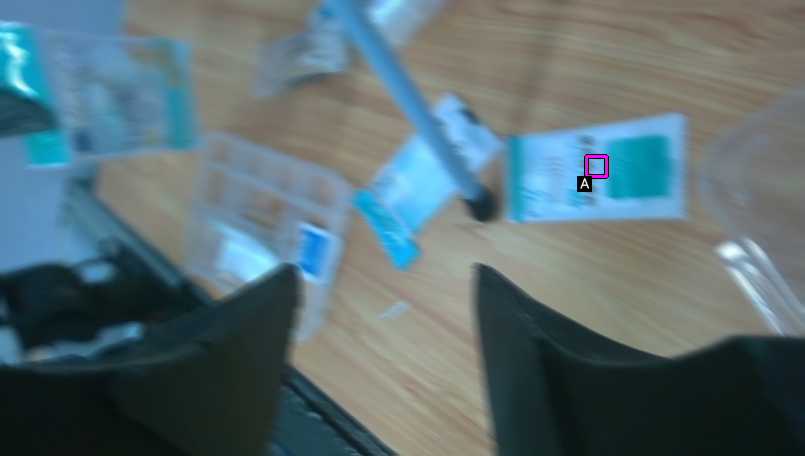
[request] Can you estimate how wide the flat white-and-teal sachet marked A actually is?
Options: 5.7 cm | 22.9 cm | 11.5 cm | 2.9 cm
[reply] 5.7 cm
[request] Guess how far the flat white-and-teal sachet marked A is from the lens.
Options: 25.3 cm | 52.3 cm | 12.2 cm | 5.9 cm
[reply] 25.3 cm
